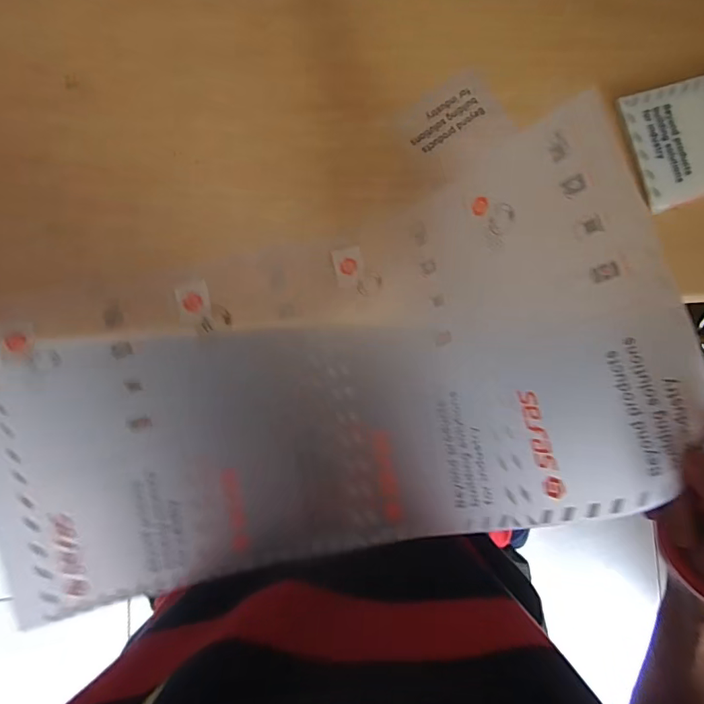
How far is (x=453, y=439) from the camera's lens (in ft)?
0.942

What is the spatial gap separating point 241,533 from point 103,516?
0.093 metres

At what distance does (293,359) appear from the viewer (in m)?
0.346

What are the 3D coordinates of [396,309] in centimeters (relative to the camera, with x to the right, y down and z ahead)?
(3.3, -3.2, 32.0)

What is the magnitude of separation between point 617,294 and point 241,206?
0.258 m

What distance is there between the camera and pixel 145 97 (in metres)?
0.333

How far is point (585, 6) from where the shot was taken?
328 millimetres

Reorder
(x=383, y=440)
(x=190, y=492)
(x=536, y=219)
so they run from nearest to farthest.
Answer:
1. (x=536, y=219)
2. (x=383, y=440)
3. (x=190, y=492)

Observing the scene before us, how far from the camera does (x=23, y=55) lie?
32.9cm

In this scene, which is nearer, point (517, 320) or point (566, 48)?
point (517, 320)

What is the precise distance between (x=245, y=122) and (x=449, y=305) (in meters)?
0.202

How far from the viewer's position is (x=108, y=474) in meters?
0.354

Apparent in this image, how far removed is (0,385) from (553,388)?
34.9 cm

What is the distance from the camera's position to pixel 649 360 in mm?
206

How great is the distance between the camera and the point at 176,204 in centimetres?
34.0

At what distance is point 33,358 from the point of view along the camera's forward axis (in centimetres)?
34.3

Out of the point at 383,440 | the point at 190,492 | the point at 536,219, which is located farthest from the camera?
the point at 190,492

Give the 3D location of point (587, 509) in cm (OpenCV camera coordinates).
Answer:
(11.9, 7.6, 22.9)

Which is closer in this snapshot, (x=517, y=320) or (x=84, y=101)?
(x=517, y=320)

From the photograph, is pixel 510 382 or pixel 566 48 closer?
pixel 510 382

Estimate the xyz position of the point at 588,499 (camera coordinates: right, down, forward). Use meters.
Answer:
(0.119, 0.072, 0.229)

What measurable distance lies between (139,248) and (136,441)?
13.2cm

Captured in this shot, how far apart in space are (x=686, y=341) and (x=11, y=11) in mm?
472
